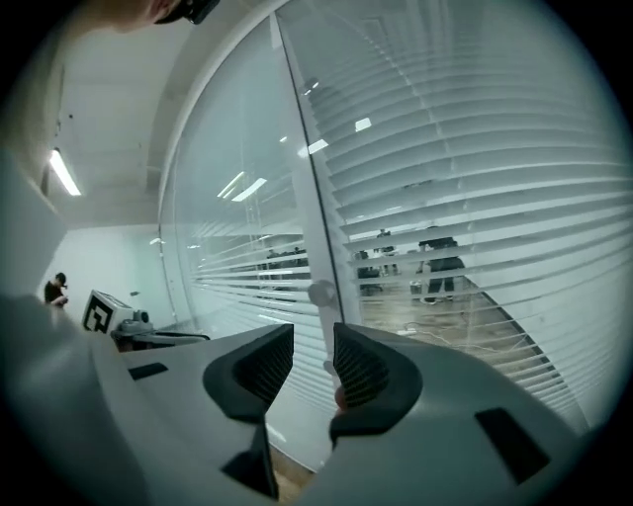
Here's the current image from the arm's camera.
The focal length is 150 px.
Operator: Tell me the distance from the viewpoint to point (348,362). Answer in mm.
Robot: 75 mm
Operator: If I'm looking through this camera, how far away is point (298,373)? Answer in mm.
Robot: 270 mm
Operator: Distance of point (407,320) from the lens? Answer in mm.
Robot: 156 mm
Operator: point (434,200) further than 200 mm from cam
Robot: no
